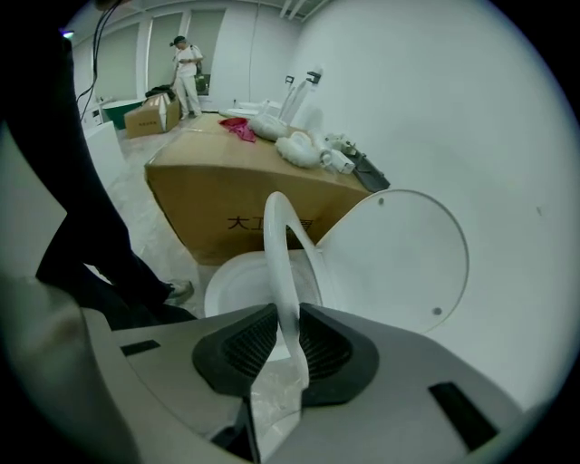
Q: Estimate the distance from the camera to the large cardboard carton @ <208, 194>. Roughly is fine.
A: roughly 0.39 m
